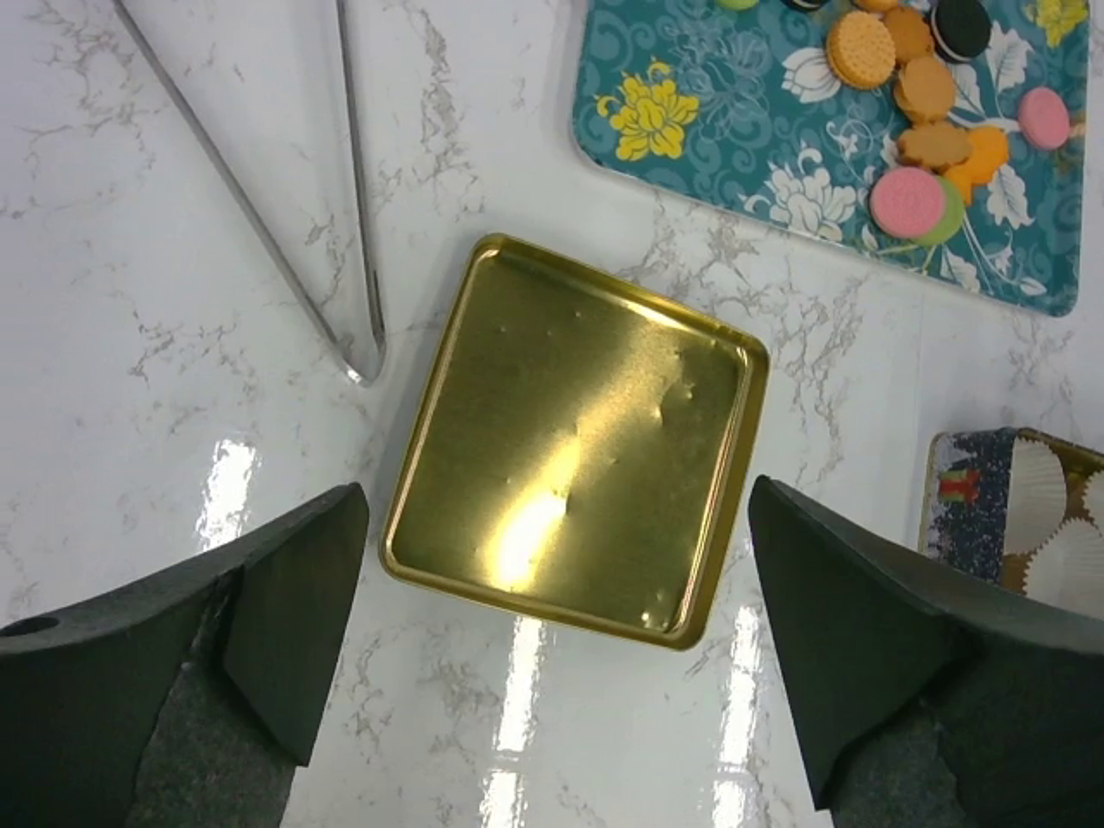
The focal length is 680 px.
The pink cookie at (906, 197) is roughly 4.7cm across.
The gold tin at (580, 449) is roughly 17.5cm across.
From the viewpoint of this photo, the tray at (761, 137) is 40.2cm away.
